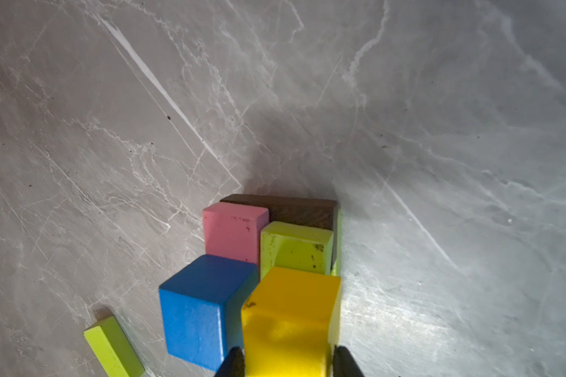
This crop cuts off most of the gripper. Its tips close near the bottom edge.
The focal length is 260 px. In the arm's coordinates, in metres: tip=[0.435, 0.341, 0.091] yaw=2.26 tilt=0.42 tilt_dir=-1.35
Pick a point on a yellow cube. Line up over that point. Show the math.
Yellow cube: pixel (291, 328)
Spot straight below the gripper: (285, 360)
Error right in the picture ≈ 0.004 m
Error up in the picture ≈ 0.017 m
Picture right, in the arm's axes = (cos(yaw), sin(yaw)) = (cos(2.26), sin(2.26)) = (-0.636, 0.772)
Picture up, in the arm's axes = (-sin(yaw), cos(yaw)) = (-0.772, -0.636)
Move = error right * picture right + error up * picture up = 0.004 * (-0.636, 0.772) + 0.017 * (-0.772, -0.636) = (-0.016, -0.008) m
New position = tip + move = (0.435, 0.341) + (-0.016, -0.008) = (0.419, 0.333) m
Distance to move = sqrt((-0.016)^2 + (-0.008)^2) = 0.018 m
Lined up before the move (within 0.02 m)? 0.018 < 0.02, so yes
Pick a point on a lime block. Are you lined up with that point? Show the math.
Lime block: pixel (297, 247)
Spot straight below the gripper: (285, 360)
Error right in the picture ≈ -0.005 m (measured parallel to the ground, though from here the point appears right of the landing spot)
Error up in the picture ≈ 0.030 m
Picture right, in the arm's axes = (cos(yaw), sin(yaw)) = (cos(2.26), sin(2.26)) = (-0.636, 0.772)
Picture up, in the arm's axes = (-sin(yaw), cos(yaw)) = (-0.772, -0.636)
Move = error right * picture right + error up * picture up = -0.005 * (-0.636, 0.772) + 0.030 * (-0.772, -0.636) = (-0.020, -0.023) m
New position = tip + move = (0.435, 0.341) + (-0.020, -0.023) = (0.415, 0.318) m
Distance to move = sqrt((-0.020)^2 + (-0.023)^2) = 0.030 m
Lined up (within 0.02 m)? 0.030 >= 0.02, so no
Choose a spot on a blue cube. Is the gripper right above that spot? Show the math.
Blue cube: pixel (201, 312)
Spot straight below the gripper: (285, 360)
Error right in the picture ≈ -0.031 m
Error up in the picture ≈ 0.014 m
Picture right, in the arm's axes = (cos(yaw), sin(yaw)) = (cos(2.26), sin(2.26)) = (-0.636, 0.772)
Picture up, in the arm's axes = (-sin(yaw), cos(yaw)) = (-0.772, -0.636)
Move = error right * picture right + error up * picture up = -0.031 * (-0.636, 0.772) + 0.014 * (-0.772, -0.636) = (0.009, -0.033) m
New position = tip + move = (0.435, 0.341) + (0.009, -0.033) = (0.444, 0.308) m
Distance to move = sqrt(0.009^2 + (-0.033)^2) = 0.034 m
Lined up (within 0.02 m)? 0.034 >= 0.02, so no
